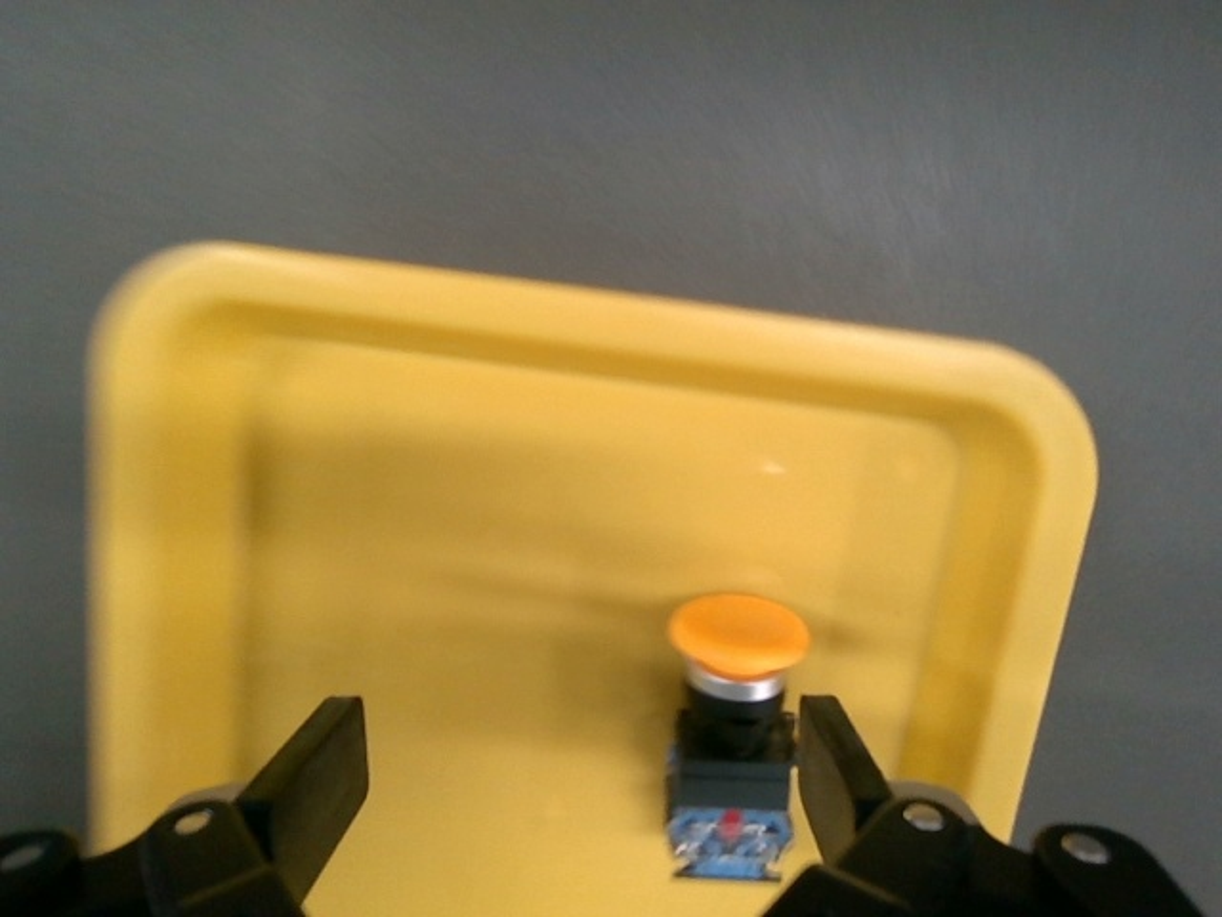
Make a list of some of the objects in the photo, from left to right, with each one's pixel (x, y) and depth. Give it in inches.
yellow plastic tray: [474, 509], 8.9 in
orange push button switch: [732, 637], 7.8 in

